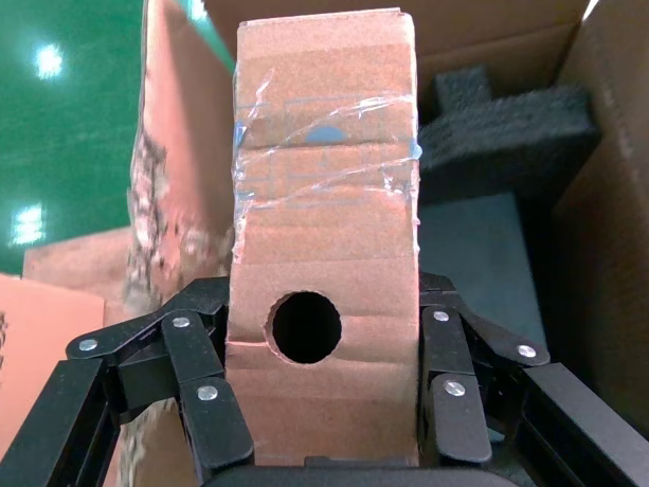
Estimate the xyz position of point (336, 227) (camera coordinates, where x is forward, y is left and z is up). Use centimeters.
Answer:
(12.3, -0.3, 0.4)

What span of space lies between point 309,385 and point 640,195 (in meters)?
0.308

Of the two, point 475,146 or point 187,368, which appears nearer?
point 187,368

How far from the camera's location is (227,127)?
1.102 feet

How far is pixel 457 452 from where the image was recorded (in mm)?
79

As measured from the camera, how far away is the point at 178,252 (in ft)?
0.825

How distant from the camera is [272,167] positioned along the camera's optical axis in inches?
5.00

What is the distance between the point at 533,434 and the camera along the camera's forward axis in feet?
0.331

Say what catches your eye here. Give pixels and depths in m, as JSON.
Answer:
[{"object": "taped box", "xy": [322, 184], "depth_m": 0.125}]

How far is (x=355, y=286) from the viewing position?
4.74 inches

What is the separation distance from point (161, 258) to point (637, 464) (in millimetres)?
209

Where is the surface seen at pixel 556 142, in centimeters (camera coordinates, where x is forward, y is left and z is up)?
(35.1, -17.3, 7.6)

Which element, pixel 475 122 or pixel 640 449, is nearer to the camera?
pixel 640 449

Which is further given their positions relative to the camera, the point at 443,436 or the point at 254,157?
the point at 254,157

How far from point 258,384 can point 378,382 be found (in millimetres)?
31

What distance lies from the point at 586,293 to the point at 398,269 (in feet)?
1.191

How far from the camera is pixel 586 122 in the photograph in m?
0.346

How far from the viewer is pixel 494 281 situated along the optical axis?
42.3cm
